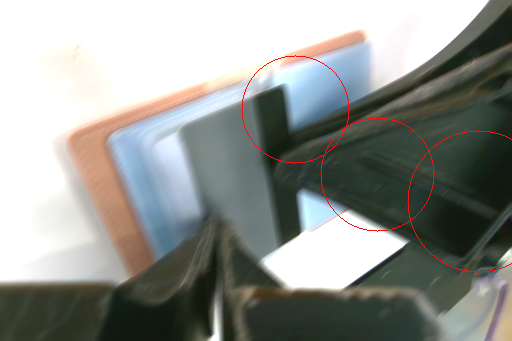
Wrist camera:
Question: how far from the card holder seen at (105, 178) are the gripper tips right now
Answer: 2 in

